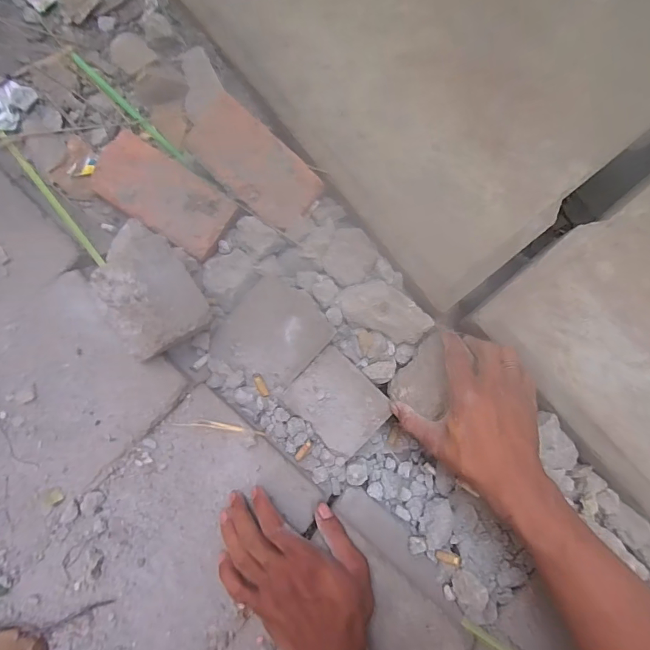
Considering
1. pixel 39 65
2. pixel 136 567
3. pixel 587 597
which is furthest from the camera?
pixel 39 65

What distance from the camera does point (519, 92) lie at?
475mm

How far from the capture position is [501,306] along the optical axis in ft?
1.446

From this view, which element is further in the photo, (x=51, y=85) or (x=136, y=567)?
(x=51, y=85)

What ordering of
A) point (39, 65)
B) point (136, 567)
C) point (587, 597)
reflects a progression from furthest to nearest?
point (39, 65), point (136, 567), point (587, 597)

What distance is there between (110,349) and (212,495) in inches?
7.30

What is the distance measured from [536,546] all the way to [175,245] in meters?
0.450

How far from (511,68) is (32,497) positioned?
0.683 metres

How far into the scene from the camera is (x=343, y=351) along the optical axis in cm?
47.8

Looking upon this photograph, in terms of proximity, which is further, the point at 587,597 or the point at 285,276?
the point at 285,276

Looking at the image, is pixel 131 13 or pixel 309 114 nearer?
pixel 309 114

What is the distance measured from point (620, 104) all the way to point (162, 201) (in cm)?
52.2

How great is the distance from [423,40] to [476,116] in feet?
0.356

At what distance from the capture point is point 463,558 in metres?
0.450

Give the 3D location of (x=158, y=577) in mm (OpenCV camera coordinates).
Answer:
(-165, 250, 424)

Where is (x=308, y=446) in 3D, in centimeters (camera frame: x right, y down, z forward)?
(-1.9, 13.5, 47.6)

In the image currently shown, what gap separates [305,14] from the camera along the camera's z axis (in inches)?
19.26

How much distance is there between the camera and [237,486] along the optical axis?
444 millimetres

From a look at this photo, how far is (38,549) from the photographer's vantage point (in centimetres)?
42.2

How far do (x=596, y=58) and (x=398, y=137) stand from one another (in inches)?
9.58

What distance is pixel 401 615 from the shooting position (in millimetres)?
414

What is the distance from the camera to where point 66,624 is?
0.409 metres

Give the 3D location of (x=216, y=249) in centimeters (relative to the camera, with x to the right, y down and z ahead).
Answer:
(-12.9, -9.0, 50.7)
